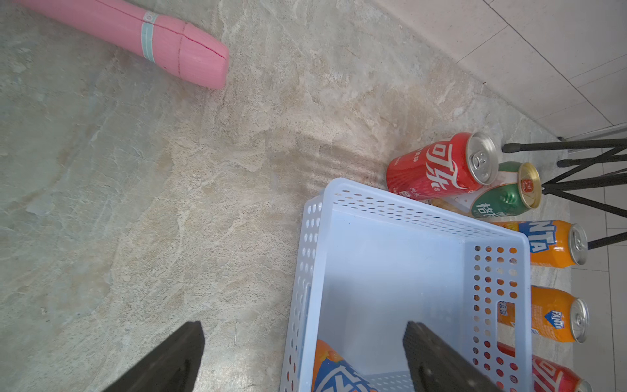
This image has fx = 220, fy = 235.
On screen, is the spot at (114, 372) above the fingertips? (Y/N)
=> N.
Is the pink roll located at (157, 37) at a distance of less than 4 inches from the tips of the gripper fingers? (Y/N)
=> N.
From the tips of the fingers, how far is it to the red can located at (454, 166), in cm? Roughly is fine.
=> Approx. 22 centimeters.
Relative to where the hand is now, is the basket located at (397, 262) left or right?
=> Right.
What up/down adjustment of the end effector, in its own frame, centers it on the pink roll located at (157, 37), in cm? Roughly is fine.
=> Up: 12 centimeters.
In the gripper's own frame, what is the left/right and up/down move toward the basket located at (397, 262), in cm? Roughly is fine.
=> Right: 13 centimeters and down: 12 centimeters.
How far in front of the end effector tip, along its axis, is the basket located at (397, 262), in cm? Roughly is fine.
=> Approx. 18 centimeters.
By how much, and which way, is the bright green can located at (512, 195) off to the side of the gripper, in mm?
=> Right: 243 millimeters.
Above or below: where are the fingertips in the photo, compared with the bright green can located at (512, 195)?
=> Below.
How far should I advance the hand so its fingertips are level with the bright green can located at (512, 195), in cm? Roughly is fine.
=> Approx. 17 centimeters.
